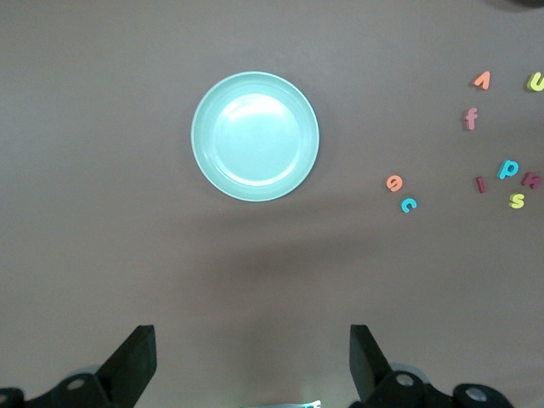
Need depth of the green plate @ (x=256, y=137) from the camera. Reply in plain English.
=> The depth is 52.6 cm.
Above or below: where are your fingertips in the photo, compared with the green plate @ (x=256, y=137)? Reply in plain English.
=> In the photo, the fingertips are below the green plate @ (x=256, y=137).
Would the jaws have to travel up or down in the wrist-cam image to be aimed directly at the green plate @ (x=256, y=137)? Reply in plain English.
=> Looks like up.
